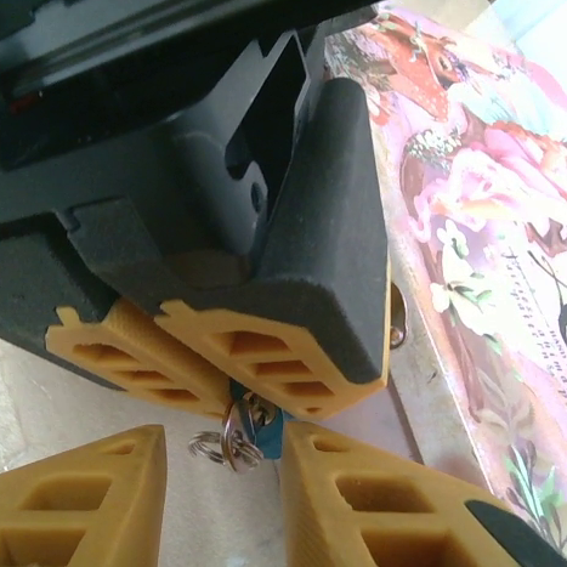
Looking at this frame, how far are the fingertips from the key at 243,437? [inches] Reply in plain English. Looks like 0.3 in.
